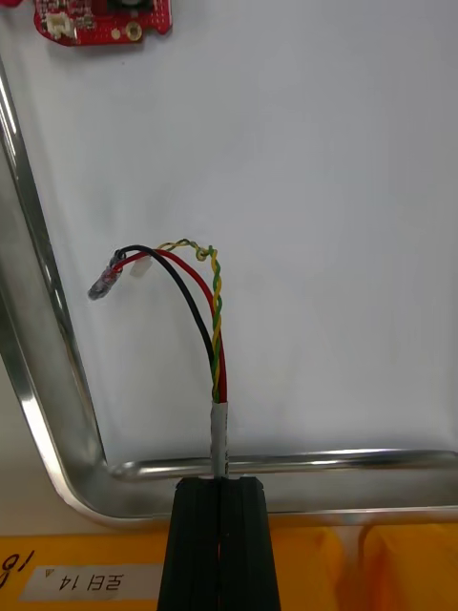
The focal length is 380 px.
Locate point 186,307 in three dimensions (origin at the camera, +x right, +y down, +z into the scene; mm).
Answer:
(-17, 1, 188)

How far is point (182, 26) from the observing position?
14.5 cm

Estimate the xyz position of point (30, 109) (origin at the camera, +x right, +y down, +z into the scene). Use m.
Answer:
(-0.082, -0.085, 0.161)

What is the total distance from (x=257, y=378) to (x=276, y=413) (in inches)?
0.97

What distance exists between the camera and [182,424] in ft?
0.700

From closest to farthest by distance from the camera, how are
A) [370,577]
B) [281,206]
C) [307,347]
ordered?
[281,206] < [307,347] < [370,577]

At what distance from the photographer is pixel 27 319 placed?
175 millimetres

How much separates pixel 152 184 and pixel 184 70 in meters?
0.047

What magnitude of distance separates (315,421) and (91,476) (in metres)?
0.130

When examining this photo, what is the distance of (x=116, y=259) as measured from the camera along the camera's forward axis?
0.181 metres

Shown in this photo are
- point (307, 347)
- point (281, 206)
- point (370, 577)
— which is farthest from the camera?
point (370, 577)

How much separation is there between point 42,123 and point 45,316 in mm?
88

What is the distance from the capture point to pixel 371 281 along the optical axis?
176 mm

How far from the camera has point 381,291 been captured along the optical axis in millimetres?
178

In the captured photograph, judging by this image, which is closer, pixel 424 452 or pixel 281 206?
pixel 281 206

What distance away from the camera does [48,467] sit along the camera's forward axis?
19.5cm

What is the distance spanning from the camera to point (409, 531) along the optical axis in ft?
0.726

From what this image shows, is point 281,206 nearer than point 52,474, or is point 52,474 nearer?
point 281,206

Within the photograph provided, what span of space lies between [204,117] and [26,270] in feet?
0.346

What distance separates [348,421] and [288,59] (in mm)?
176

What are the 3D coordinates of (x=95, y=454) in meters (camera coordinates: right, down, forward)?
(-0.073, 0.087, 0.218)

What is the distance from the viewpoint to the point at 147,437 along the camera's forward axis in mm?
219
